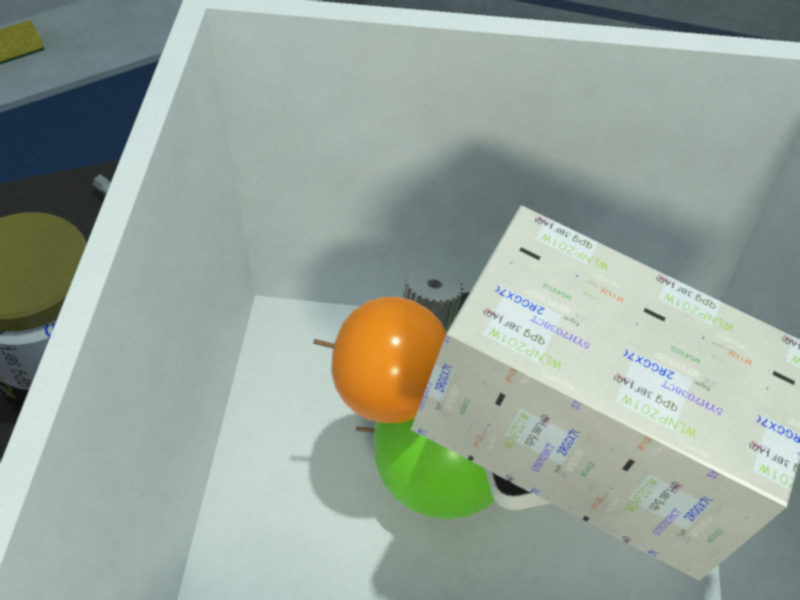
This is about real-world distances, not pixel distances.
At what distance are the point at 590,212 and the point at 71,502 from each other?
0.31 m

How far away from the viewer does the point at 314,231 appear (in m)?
0.57

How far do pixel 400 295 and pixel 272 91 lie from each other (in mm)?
168

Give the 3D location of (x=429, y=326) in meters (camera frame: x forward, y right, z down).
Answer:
(0.463, 0.014, 0.012)

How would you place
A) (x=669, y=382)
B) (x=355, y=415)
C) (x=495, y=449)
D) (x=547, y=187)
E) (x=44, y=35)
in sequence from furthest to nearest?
(x=44, y=35), (x=355, y=415), (x=547, y=187), (x=495, y=449), (x=669, y=382)

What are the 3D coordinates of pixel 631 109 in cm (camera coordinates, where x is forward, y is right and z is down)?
(47.6, 10.9, -9.0)

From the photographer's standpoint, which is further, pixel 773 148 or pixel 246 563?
pixel 246 563

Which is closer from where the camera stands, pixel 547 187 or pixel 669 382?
pixel 669 382

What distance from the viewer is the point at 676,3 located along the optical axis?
144.7 centimetres

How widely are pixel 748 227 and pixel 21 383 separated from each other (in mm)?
395

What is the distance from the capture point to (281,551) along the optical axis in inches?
20.94

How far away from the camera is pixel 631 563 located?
53.0cm

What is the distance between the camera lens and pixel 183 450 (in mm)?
497

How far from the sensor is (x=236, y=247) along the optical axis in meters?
0.57

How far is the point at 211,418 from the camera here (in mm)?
549

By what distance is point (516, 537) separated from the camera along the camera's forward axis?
0.54m
